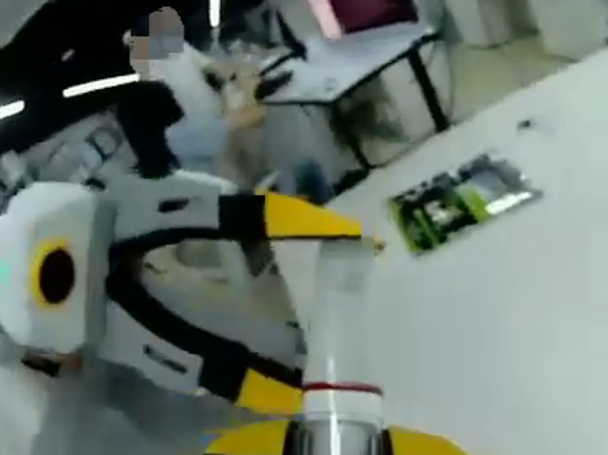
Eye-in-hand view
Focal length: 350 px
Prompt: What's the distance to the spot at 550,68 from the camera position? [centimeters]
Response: 192.9 cm.

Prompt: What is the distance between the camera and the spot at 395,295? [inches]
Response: The depth is 12.1 in.

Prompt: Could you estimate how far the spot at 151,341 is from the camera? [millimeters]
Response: Roughly 159 mm from the viewpoint.

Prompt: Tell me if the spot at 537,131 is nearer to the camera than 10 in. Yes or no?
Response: No.

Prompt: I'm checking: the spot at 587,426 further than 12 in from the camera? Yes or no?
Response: No.

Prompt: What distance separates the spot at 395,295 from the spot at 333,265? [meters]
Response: Approximately 0.173 m.

